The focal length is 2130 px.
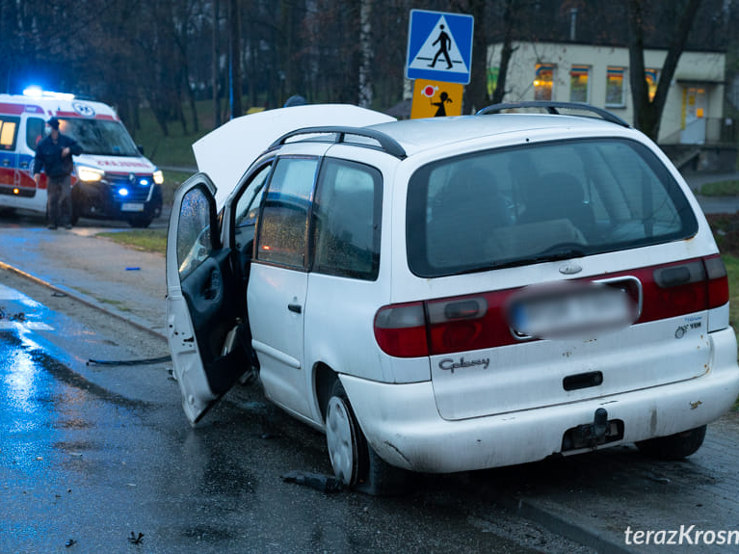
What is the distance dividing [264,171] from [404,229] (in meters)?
5.22

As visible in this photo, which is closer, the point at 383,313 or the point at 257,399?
the point at 383,313

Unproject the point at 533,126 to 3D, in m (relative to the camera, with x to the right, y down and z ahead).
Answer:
(0.79, -0.73, 10.33)

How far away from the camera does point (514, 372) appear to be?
30.3 ft

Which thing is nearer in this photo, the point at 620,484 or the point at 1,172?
the point at 620,484

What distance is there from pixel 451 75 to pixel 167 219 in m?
28.5

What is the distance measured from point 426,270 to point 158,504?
191 centimetres

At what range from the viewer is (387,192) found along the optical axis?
9.63 meters

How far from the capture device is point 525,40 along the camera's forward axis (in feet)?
141

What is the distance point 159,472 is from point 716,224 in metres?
30.5

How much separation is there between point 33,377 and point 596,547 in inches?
304

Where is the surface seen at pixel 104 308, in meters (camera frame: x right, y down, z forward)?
(-2.68, 0.32, 21.55)

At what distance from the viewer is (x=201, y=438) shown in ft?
41.8

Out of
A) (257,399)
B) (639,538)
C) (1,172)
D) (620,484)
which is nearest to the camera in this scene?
(639,538)

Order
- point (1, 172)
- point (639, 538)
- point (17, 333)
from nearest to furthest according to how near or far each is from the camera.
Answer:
point (639, 538)
point (17, 333)
point (1, 172)

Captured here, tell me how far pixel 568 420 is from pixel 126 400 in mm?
5812

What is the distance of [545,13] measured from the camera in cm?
6587

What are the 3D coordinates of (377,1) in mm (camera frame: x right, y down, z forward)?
(150, -5361, 41437)

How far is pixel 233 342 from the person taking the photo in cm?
1274

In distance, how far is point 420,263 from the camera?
9.26 m

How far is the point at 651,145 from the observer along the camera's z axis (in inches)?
409

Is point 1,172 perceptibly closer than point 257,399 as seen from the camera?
No

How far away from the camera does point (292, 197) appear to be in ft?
37.6
